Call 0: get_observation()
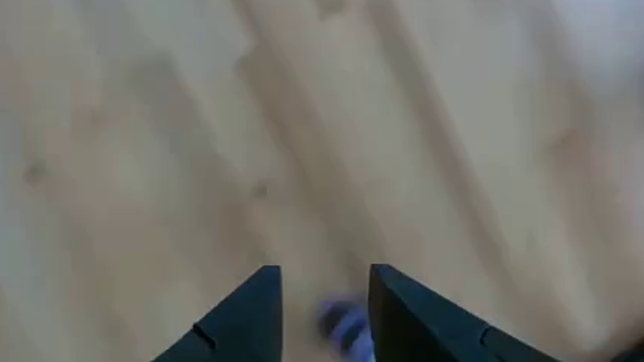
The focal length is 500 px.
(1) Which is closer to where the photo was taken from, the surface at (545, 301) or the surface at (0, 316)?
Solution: The surface at (0, 316).
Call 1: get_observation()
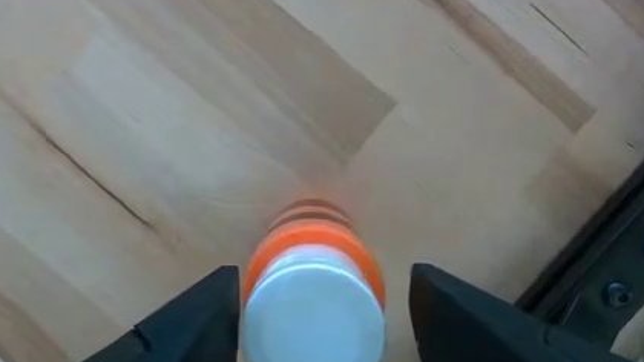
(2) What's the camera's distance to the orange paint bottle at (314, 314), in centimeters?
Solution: 9.0 cm.
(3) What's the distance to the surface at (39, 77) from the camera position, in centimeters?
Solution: 18.3 cm.
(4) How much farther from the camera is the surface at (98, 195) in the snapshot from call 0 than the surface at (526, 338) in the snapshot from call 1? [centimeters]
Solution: 18.6 cm.
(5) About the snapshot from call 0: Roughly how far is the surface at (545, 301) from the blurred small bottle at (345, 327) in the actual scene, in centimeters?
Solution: 13.5 cm.
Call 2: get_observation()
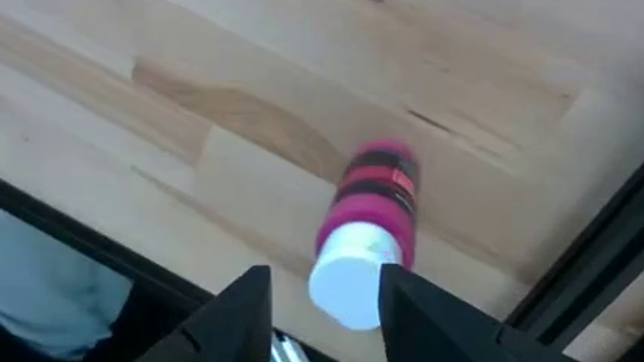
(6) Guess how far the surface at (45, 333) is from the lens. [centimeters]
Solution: 51.3 cm.
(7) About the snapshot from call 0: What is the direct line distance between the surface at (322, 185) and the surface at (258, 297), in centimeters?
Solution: 20.6 cm.
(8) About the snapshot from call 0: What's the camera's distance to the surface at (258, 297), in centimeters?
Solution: 8.6 cm.
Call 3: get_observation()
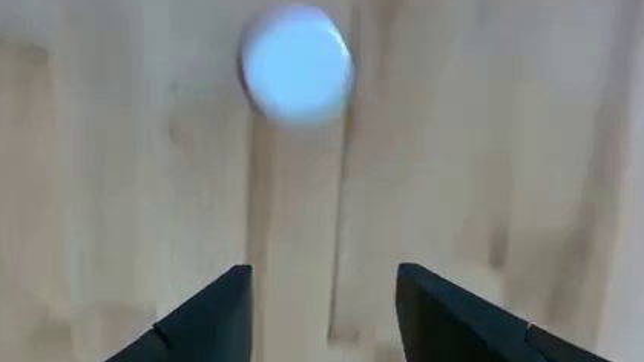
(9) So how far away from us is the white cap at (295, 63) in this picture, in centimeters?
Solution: 12.9 cm.
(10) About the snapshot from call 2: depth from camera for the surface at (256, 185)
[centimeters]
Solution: 25.4 cm.
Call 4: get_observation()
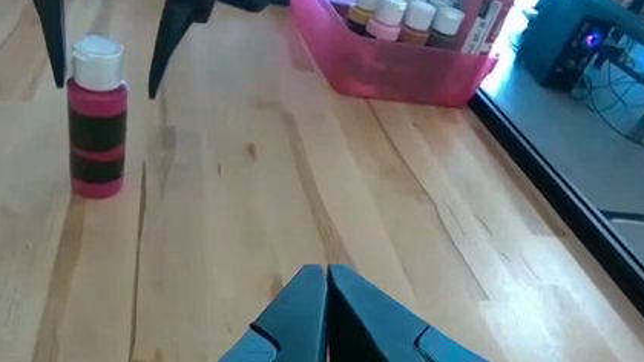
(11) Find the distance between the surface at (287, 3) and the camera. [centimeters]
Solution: 72.1 cm.
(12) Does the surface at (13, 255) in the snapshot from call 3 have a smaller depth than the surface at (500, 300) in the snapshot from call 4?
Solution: Yes.
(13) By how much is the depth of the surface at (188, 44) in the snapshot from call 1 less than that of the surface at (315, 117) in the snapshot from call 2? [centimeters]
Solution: 5.1 cm.
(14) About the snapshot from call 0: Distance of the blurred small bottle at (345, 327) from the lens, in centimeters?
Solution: 28.7 cm.
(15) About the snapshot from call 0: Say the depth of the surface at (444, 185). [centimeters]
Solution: 31.0 cm.
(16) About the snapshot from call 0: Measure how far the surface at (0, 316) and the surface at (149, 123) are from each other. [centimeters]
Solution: 12.8 cm.
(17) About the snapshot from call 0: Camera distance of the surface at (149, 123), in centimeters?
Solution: 26.7 cm.
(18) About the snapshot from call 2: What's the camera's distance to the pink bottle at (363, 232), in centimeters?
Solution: 15.6 cm.
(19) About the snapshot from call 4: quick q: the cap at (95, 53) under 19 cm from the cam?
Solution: No.
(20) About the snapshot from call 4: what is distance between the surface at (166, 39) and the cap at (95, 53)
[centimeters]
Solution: 4.4 cm.
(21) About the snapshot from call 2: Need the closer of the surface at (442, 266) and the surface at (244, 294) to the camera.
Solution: The surface at (244, 294).
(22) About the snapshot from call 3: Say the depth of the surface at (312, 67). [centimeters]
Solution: 12.9 cm.
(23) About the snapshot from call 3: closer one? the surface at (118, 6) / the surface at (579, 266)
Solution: The surface at (118, 6).
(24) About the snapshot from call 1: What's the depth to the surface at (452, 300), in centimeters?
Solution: 8.6 cm.
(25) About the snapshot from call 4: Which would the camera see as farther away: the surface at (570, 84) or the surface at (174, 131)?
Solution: The surface at (570, 84).
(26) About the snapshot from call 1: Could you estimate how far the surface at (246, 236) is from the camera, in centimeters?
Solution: 18.8 cm.
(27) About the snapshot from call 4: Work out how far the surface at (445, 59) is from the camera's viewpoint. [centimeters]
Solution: 53.6 cm.
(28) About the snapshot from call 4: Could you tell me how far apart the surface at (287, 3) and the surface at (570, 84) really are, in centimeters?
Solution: 337.8 cm.
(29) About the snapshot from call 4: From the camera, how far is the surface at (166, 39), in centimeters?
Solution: 29.2 cm.
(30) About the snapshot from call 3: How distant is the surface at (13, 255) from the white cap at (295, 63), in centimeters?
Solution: 18.8 cm.
